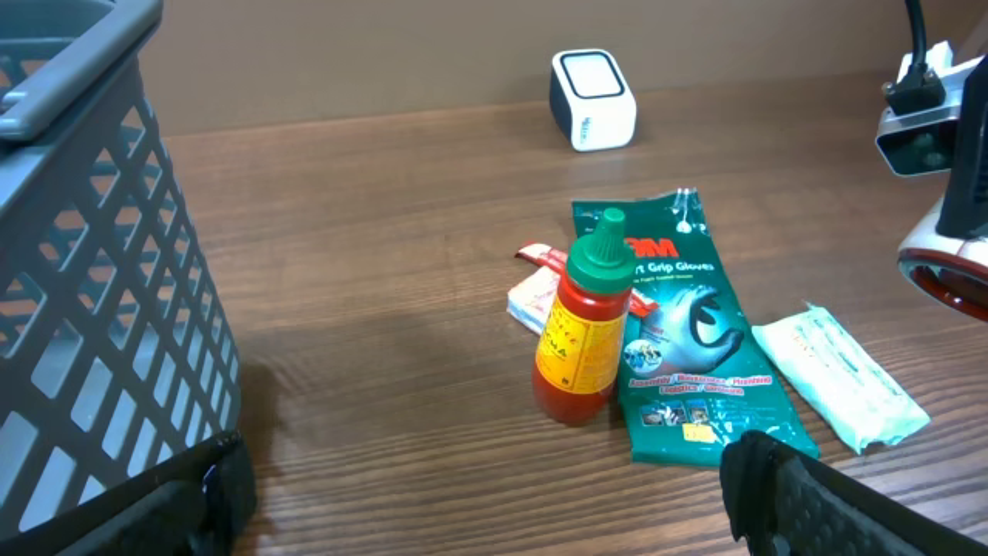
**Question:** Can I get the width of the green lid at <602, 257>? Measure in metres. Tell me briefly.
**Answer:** Width-wise, the green lid at <602, 257> comes in at 0.035 metres.

